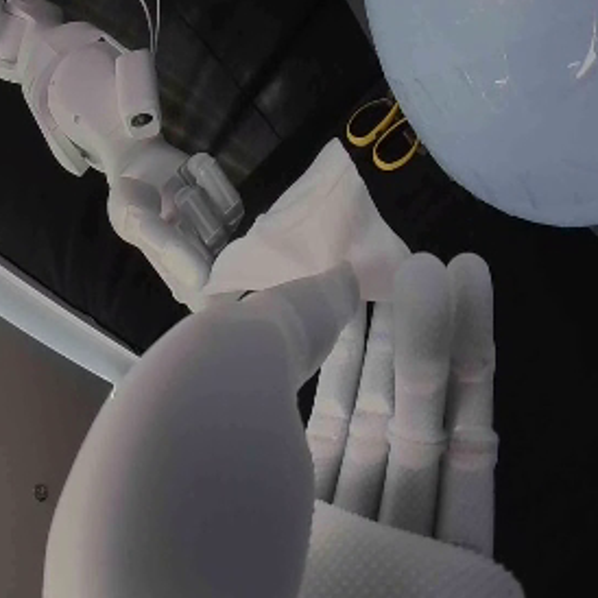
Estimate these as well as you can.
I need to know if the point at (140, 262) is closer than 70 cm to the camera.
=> No
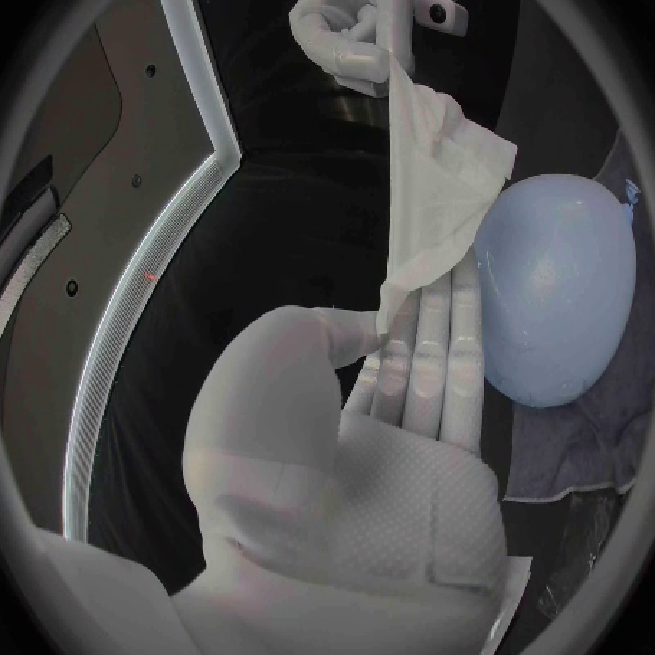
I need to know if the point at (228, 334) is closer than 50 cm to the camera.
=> No
